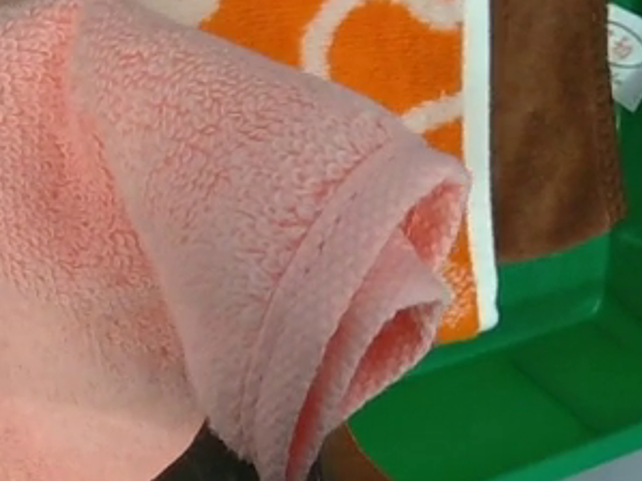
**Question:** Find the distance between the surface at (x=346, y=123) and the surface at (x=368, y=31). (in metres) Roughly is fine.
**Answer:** 0.08 m

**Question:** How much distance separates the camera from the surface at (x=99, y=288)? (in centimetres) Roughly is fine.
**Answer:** 14 cm

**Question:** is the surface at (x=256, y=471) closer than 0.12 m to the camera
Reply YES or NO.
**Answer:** YES

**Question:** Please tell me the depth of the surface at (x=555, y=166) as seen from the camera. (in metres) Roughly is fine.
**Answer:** 0.25 m

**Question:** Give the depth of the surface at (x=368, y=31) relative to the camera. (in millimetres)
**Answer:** 193 mm

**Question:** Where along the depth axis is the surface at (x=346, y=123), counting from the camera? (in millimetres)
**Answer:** 119 mm

